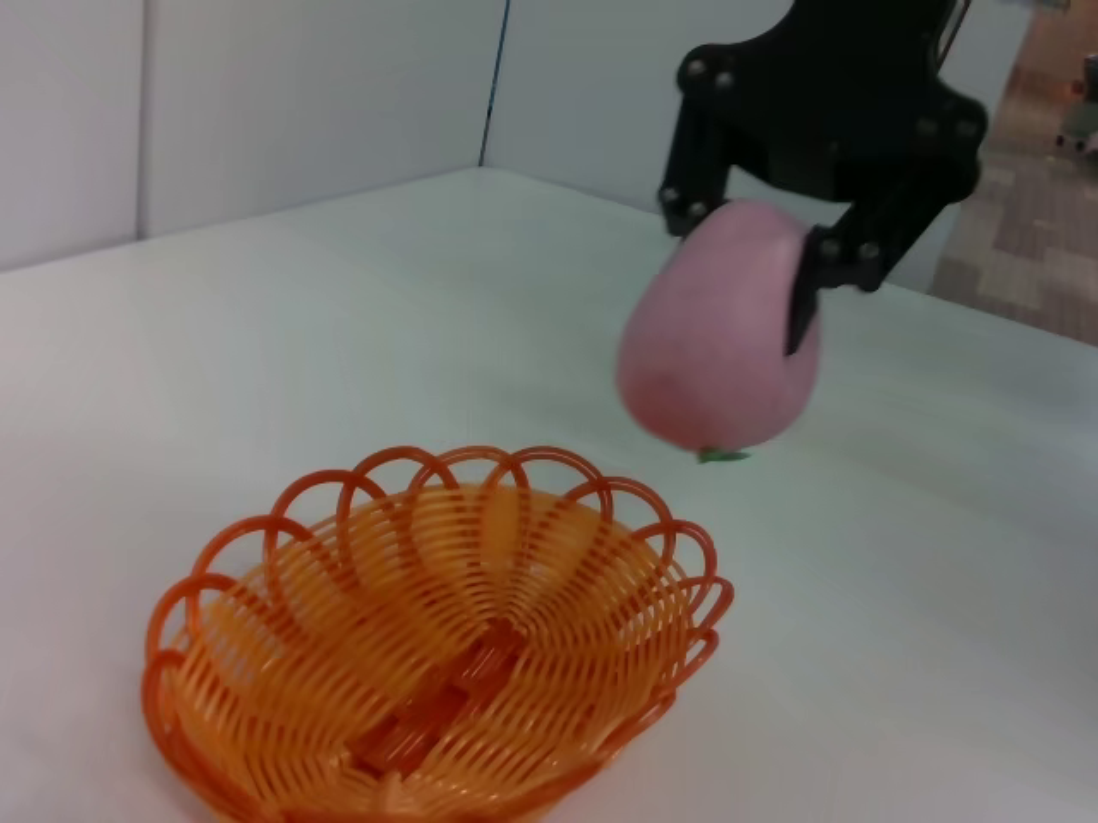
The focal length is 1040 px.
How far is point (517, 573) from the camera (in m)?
0.327
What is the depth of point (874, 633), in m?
0.354
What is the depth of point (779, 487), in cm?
43.8
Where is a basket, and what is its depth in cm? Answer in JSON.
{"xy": [431, 659], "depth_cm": 29.3}
